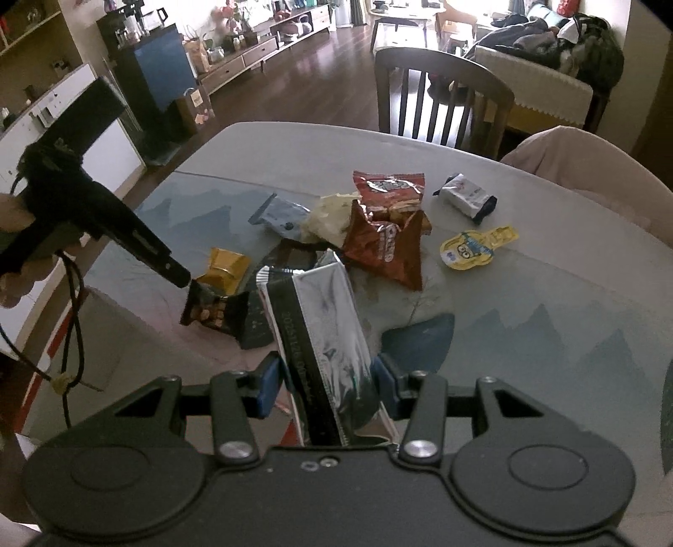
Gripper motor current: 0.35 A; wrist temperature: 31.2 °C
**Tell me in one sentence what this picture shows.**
It shows a black gripper at a silver packet on a table scattered with small wrapped snacks, with a hand holding a black device on the left and a living space behind.

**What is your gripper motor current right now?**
My gripper motor current is 0.35 A.

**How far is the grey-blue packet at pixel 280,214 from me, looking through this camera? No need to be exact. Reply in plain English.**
The camera is 398 millimetres from the grey-blue packet at pixel 280,214.

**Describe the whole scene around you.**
My gripper is at a silver and black packet on a table with a mountain pattern, with several other colorful snack packets scattered nearby. On the left, a hand holds a black device with a cable. Behind the table there is a wooden chair, a dark wood floor and a room with low cabinets and piled-up belongings.

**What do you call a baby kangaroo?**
A joey.

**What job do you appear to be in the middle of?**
I seem to be picking up or moving a silver packet from among the snack packets on a table.

